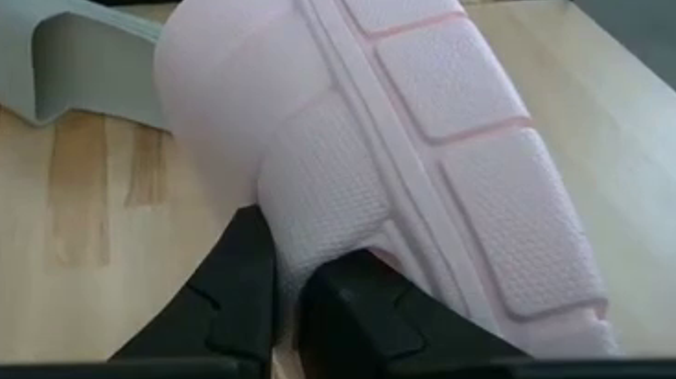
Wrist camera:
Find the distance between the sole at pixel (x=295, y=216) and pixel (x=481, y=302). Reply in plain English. The straight-line distance between the sole at pixel (x=295, y=216) and pixel (x=481, y=302) is 2.8 cm.
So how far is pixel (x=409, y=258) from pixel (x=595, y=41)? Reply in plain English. The actual distance between pixel (x=409, y=258) and pixel (x=595, y=41) is close to 53.1 cm.
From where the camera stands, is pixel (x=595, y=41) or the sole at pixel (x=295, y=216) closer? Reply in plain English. Looking at pixel (x=595, y=41) and the sole at pixel (x=295, y=216), what sits nearer the lens is the sole at pixel (x=295, y=216).
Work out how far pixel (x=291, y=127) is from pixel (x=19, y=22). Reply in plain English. distance from pixel (x=291, y=127) to pixel (x=19, y=22) is roughly 37.9 cm
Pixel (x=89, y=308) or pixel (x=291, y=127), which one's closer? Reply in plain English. Checking pixel (x=291, y=127) against pixel (x=89, y=308), the one with less depth is pixel (x=291, y=127).
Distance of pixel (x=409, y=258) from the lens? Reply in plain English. Pixel (x=409, y=258) lies at roughly 8.9 cm from the camera.
